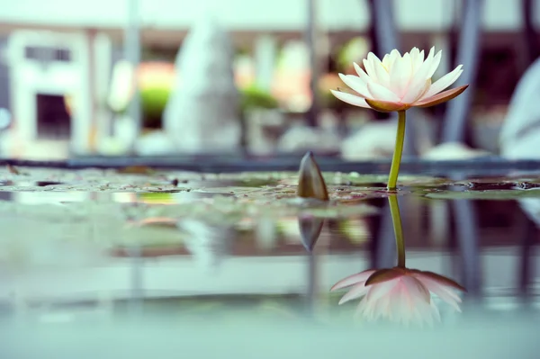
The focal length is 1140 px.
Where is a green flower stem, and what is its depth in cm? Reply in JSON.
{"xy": [397, 152], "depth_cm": 112.1}
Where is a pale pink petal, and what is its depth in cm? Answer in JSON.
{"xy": [418, 81], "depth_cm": 104.8}
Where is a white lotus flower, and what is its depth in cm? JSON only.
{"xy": [399, 82], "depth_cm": 105.3}
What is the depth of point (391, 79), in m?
1.051
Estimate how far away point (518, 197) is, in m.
1.176
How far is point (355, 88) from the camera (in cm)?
106.2
